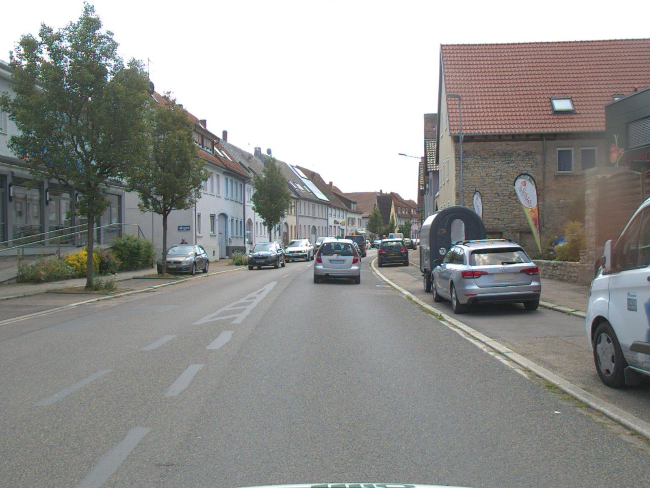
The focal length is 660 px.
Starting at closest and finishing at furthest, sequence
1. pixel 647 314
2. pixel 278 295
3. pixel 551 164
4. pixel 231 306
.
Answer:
pixel 647 314 < pixel 231 306 < pixel 278 295 < pixel 551 164

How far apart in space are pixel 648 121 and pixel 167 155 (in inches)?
832

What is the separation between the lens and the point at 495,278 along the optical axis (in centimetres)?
1319

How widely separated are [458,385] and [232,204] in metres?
48.0

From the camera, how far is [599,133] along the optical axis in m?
36.8

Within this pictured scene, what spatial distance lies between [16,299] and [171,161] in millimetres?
11220

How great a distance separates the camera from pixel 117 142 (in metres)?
21.7

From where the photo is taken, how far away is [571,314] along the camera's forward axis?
39.6 ft

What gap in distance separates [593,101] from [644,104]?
9.13 meters

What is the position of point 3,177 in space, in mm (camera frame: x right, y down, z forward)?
(-12989, -2547, 26504)

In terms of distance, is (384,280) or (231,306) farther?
(384,280)

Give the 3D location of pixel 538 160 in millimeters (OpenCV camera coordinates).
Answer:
(12069, -4488, 37005)

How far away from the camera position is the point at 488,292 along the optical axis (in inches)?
517

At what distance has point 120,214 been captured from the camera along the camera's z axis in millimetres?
38269

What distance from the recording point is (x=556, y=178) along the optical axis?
3693 cm

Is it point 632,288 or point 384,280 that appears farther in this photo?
point 384,280

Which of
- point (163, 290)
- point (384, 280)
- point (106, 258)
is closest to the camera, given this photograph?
point (163, 290)

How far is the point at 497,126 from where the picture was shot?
36976mm

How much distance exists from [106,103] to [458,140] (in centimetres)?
2188

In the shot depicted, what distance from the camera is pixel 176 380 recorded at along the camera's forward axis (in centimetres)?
720

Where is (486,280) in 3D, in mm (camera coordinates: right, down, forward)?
(3248, 710, 13224)

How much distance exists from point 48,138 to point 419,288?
1245 centimetres

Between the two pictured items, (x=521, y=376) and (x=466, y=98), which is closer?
(x=521, y=376)
